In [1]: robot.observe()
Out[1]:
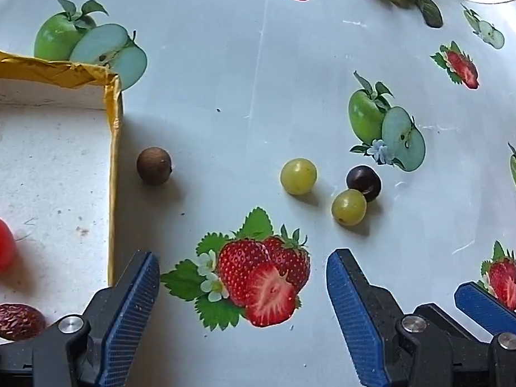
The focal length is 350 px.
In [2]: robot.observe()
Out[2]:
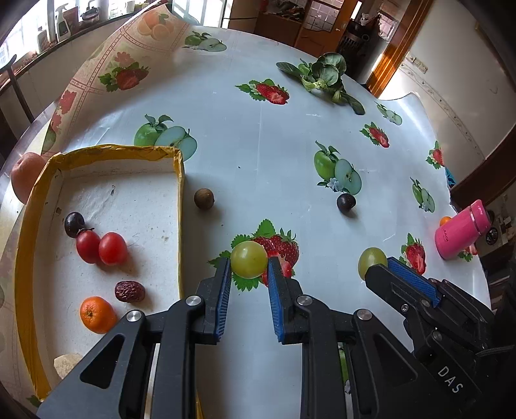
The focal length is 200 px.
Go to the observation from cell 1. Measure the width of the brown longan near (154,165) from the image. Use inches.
0.8
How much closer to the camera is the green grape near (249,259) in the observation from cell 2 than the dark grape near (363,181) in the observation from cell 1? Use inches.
4.7
